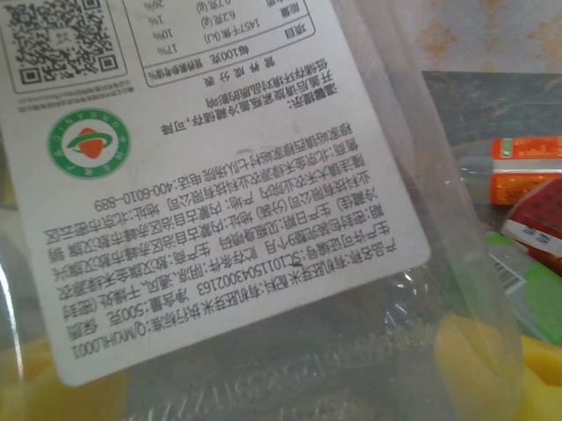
<question>The surface at (254, 197) vs the surface at (542, 238): is the first one farther from the camera? Answer yes or no.</question>
<answer>No.</answer>
<question>So how far is the surface at (542, 238) from the surface at (536, 299)? A rough figure will do.</question>
<answer>0.04 m.</answer>
<question>i need the depth for the surface at (249, 115)
A rough figure will do.</question>
<answer>0.07 m.</answer>
